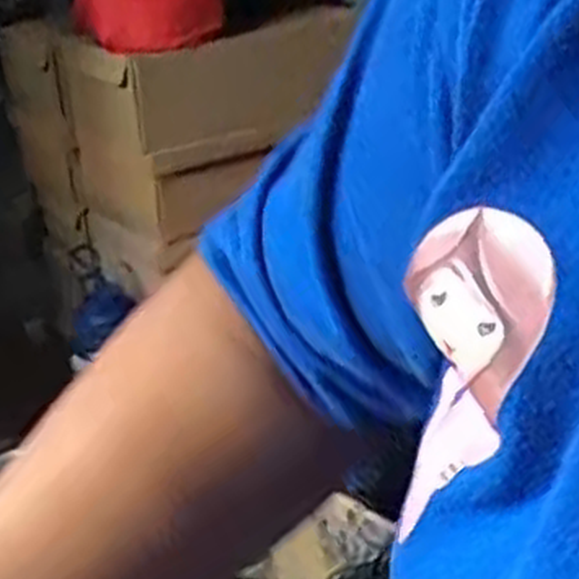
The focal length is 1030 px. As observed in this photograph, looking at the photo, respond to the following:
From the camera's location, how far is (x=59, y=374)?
59.05 inches

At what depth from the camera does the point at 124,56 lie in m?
1.073

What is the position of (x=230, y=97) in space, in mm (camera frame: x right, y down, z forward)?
(-66, -216, 1164)

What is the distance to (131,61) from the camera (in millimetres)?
1047

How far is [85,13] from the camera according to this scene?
1.124 metres

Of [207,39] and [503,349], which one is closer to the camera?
[503,349]

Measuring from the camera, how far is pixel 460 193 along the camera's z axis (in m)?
0.227

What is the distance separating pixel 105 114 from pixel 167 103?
0.101 meters

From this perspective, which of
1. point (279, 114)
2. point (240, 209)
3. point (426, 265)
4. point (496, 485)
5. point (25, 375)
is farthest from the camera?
point (25, 375)

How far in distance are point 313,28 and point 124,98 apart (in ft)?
0.894

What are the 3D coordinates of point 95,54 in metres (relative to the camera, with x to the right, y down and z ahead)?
(-0.207, -0.250, 1.101)

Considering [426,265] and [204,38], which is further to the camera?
[204,38]

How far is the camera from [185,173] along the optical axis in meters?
1.118

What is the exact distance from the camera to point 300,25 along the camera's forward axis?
123.3cm

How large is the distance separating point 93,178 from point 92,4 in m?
0.193

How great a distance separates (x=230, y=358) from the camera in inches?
14.45

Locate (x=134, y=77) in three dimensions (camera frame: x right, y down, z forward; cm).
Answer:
(-15.7, -21.4, 104.5)

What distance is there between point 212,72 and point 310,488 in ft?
2.714

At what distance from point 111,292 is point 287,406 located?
73.8cm

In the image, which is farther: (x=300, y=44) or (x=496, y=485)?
(x=300, y=44)

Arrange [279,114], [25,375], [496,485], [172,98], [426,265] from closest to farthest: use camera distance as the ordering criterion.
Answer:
[496,485], [426,265], [172,98], [279,114], [25,375]

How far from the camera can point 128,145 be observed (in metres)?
1.148

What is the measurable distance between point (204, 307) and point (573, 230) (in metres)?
0.181
